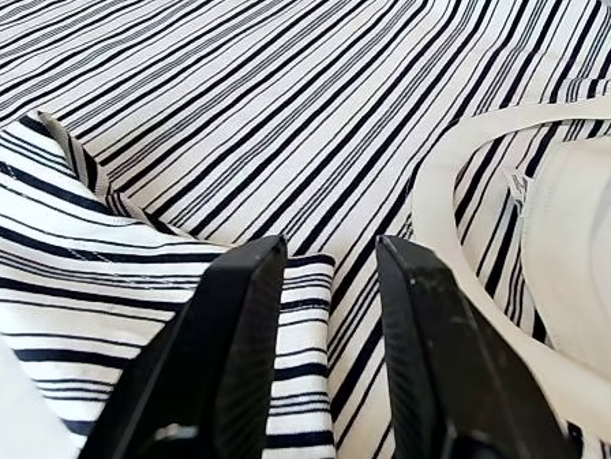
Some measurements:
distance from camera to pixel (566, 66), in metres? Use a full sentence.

Pixel (566, 66) is at a depth of 0.21 metres.

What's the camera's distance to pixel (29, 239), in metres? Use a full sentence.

From the viewpoint of this photo, pixel (29, 239) is 0.15 metres away.

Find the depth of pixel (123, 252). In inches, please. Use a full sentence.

In this image, the depth of pixel (123, 252) is roughly 6 inches.

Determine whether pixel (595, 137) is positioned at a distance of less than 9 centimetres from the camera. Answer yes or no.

no

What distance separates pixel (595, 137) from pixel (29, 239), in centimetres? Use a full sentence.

A string stretched from pixel (595, 137) to pixel (29, 239) would measure 23 centimetres.

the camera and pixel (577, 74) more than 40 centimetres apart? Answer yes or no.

no

